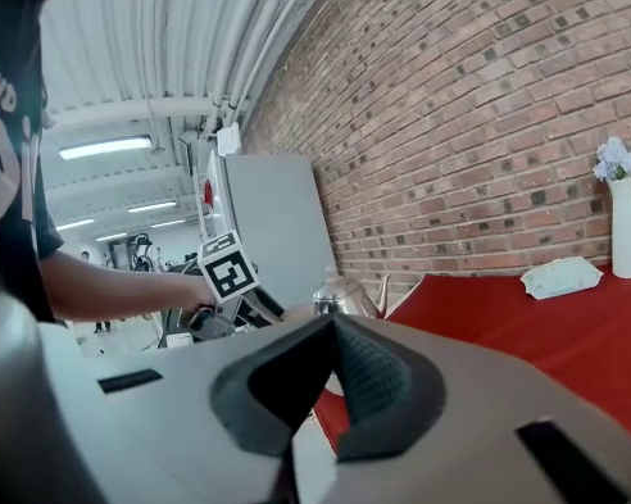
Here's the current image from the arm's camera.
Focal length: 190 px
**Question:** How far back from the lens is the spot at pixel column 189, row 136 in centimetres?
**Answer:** 211.6

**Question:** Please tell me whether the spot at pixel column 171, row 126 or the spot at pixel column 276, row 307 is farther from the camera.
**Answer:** spot at pixel column 171, row 126

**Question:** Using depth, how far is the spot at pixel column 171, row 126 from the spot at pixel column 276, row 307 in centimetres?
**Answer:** 312.3

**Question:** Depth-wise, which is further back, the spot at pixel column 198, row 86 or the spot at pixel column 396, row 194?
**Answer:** spot at pixel column 198, row 86

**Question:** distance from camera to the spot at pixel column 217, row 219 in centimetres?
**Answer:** 97.9

